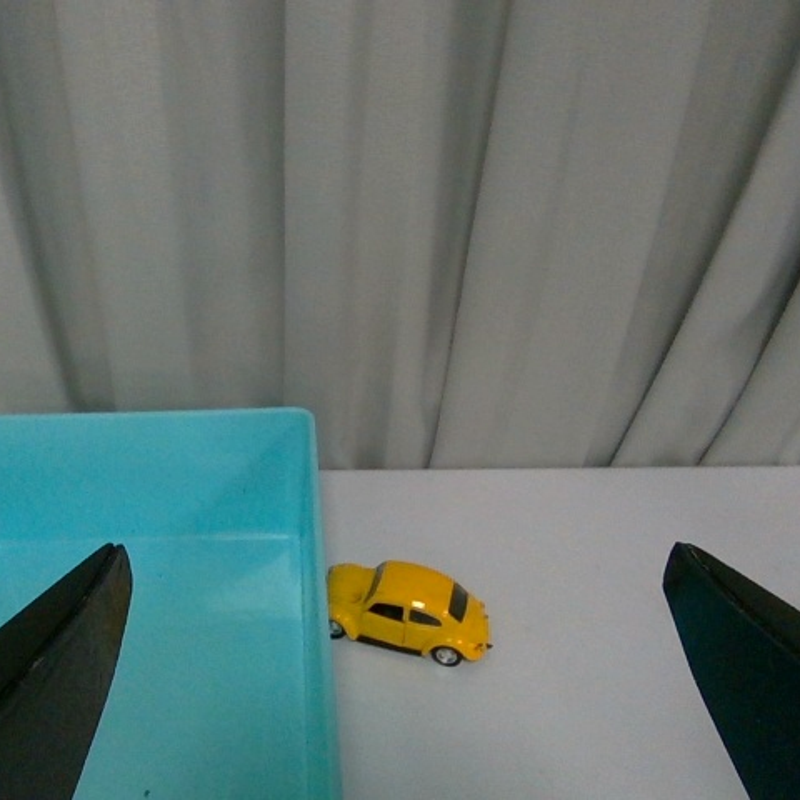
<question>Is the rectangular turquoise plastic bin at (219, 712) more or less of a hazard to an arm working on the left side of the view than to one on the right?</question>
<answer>more</answer>
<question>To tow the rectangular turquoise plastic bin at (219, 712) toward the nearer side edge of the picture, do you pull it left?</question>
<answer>yes</answer>
